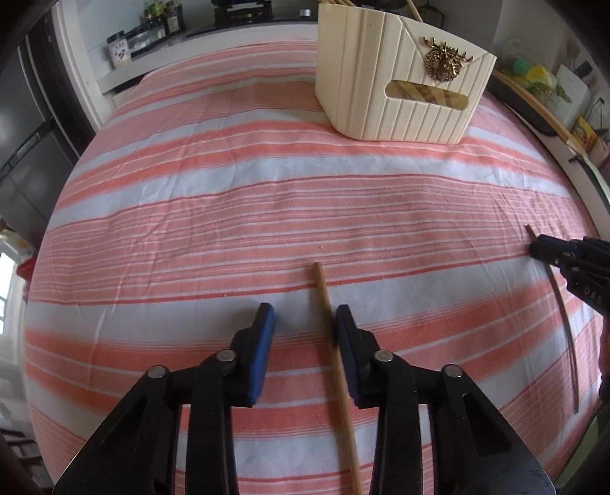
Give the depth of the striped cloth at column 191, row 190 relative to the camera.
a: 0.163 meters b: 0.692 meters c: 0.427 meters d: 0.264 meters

a

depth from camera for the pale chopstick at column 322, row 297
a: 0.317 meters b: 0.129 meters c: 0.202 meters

b

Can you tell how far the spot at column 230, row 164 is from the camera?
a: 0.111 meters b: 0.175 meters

b

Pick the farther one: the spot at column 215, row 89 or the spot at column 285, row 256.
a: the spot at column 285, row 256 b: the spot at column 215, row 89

b

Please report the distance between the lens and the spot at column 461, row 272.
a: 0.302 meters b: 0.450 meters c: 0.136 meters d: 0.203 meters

c

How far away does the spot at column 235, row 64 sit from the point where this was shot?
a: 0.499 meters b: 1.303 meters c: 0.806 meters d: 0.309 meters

d

